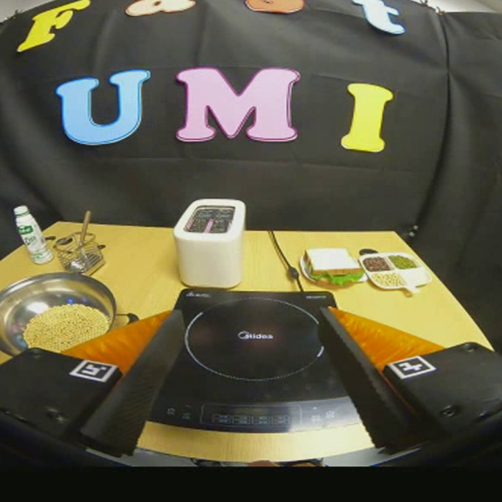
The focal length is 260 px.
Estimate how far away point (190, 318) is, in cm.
36.7
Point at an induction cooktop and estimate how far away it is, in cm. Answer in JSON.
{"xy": [230, 399], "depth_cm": 22.7}
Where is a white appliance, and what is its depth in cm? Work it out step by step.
Pixel: (207, 232)
Endpoints: (175, 241), (242, 244)
Apparent span = √((242 - 175)² + (244 - 241)²) = 67 px
Physical span ≈ 11.9 cm
Distance = focal length · physical span / apparent span = 260 · 11.9 / 67 = 46.2 cm
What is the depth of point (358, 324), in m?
0.116
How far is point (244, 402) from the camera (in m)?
0.222
